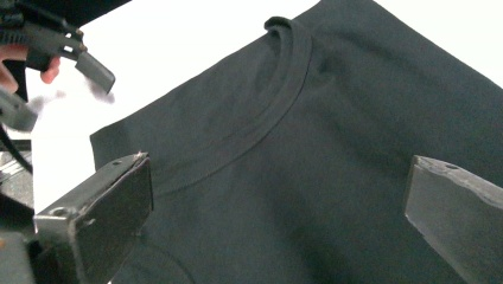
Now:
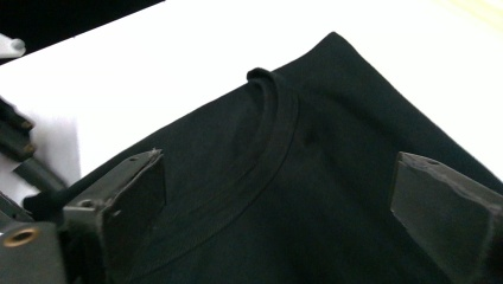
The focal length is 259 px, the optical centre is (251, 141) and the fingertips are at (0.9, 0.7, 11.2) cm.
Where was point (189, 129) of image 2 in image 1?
[212, 78]
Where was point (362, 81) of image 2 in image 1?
[370, 17]
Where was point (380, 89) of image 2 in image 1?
[385, 21]
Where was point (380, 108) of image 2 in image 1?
[386, 37]
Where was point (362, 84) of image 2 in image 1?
[370, 20]
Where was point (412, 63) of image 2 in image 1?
out of view
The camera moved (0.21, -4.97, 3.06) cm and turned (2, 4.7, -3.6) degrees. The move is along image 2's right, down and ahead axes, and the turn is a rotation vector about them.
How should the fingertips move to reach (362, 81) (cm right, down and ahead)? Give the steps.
Same point in image 1: (370, 17)
Lens distortion: small
Without the rotation = (370, 17) rotated by (-2, -4.7, 3.6) degrees = (350, 39)
Parallax in y = 39 - 81 = -42 px
Pixels from centre = 39 - 141 = -102 px
Depth = (focal length × move down - pixels from centre × move ahead) / parallax = (259 × (-4.97) - (-102) × 3.06) / (-42) = (-1287.23 - (-312.12)) / (-42) = -975.11 / (-42) = 23.2 cm
Right of the camera ≈ 10.1 cm
Down from the camera ≈ -5.5 cm
Offset = (right, down, depth) - fingertips = (10.1, -5.5, 23.2) - (0.9, 0.7, 11.2) = (9.2, -6.2, 12.0) cm
If I closed now, would that point be between the fingertips? no
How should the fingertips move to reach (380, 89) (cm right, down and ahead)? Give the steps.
Same point in image 1: (385, 21)
Lens distortion: small
Without the rotation = (385, 21) rotated by (-2, -4.7, 3.6) degrees = (364, 44)
Parallax in y = 44 - 89 = -45 px
Pixels from centre = 44 - 141 = -97 px
Depth = (focal length × move down - pixels from centre × move ahead) / parallax = (259 × (-4.97) - (-97) × 3.06) / (-45) = (-1287.23 - (-296.82)) / (-45) = -990.41 / (-45) = 22.0 cm
Right of the camera = (x - centre x) × depth / focal length = (380 - 251) × 22.0 / 259 = 11.0 cm
Down from the camera = (y - centre y) × depth / focal length = (89 - 141) × 22.0 / 259 = -4.4 cm
Offset = (right, down, depth) - fingertips = (11.0, -4.4, 22.0) - (0.9, 0.7, 11.2) = (10.1, -5.1, 10.8) cm
If I closed now, would that point be between the fingertips? no
